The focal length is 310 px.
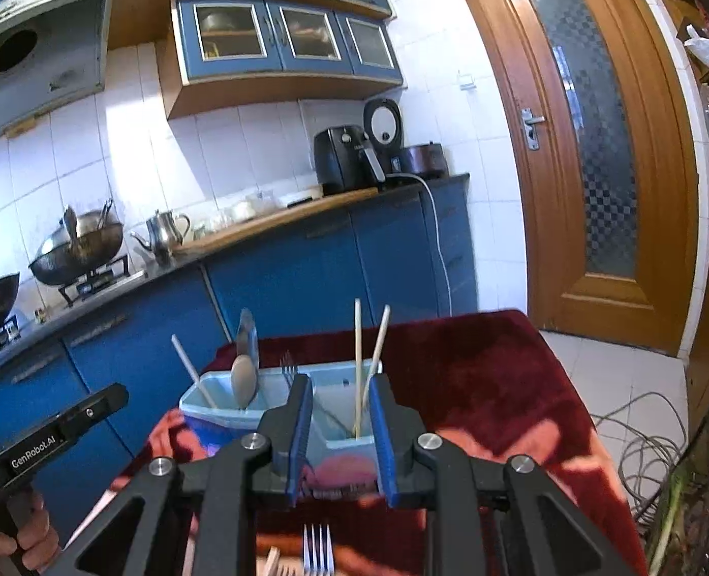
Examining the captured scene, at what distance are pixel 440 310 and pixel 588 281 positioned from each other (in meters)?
0.717

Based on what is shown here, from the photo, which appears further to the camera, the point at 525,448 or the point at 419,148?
the point at 419,148

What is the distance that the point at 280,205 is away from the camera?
1.090 meters

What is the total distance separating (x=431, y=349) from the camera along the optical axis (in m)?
0.447

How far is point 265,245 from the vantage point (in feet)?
2.470

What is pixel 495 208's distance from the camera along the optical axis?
1340mm

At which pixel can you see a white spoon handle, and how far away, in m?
(191, 368), 0.283 m

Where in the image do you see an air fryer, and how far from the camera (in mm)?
(342, 159), 1137 mm

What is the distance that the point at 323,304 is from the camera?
0.899 m

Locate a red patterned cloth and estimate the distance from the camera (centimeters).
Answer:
[480, 372], 36.6 centimeters

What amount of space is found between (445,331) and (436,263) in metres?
0.837

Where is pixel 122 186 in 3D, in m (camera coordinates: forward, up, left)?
(0.856, 0.382, 0.830)

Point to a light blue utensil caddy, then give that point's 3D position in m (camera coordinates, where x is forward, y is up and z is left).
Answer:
(218, 397), at (0.298, -0.117, 0.145)

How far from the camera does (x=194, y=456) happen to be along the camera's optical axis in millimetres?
331

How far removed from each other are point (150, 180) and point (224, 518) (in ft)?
4.016

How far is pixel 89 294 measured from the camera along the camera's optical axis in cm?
57.3

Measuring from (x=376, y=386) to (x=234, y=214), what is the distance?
102.3 centimetres

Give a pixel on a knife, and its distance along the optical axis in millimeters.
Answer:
[247,342], 265 millimeters

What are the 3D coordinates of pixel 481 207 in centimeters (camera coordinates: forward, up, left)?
(139.1, 39.2, -61.4)

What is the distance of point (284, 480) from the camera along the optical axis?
0.067 meters

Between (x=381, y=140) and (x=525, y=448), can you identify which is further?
(x=381, y=140)

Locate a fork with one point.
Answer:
(288, 362)
